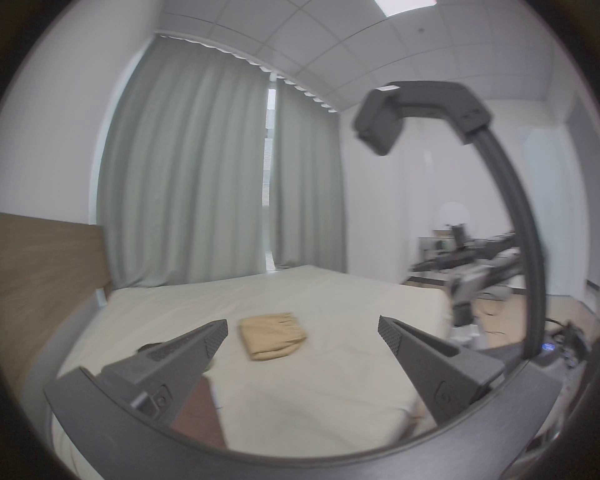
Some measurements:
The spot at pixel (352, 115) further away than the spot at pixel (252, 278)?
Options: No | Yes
Yes
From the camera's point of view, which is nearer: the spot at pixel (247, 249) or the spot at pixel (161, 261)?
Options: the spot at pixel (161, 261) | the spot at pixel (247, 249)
the spot at pixel (161, 261)
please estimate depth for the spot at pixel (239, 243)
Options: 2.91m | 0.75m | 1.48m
1.48m
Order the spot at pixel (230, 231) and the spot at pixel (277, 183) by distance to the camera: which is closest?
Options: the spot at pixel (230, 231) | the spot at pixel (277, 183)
the spot at pixel (230, 231)
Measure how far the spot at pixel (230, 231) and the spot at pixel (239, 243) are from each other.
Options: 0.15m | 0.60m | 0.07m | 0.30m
0.15m
